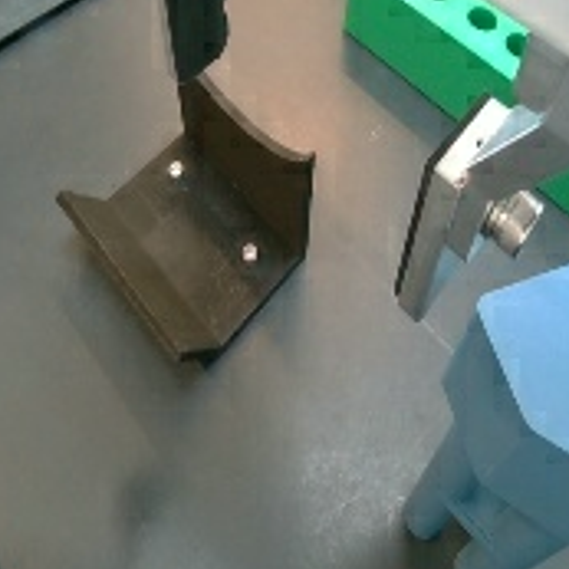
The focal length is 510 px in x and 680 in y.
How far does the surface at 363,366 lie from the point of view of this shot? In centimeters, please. 31 cm
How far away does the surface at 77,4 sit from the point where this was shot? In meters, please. 0.45 m
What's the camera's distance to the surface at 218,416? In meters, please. 0.30 m
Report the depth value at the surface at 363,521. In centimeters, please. 28 cm
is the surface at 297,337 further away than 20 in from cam No
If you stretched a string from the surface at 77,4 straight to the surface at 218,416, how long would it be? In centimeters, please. 32 cm
